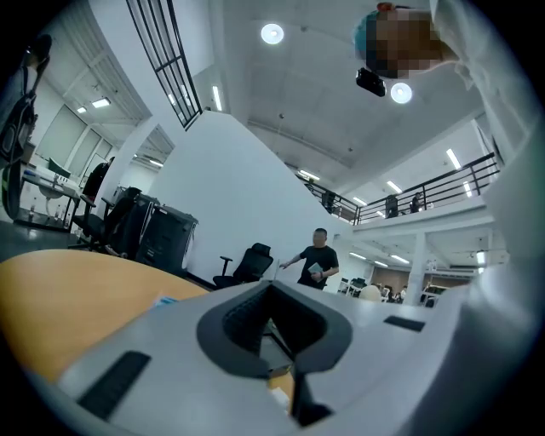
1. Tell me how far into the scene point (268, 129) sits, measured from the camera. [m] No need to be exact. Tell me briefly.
Maybe 5.1m.
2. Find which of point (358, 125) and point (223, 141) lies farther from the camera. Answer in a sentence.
The farther one is point (358, 125).
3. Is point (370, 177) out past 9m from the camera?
nope
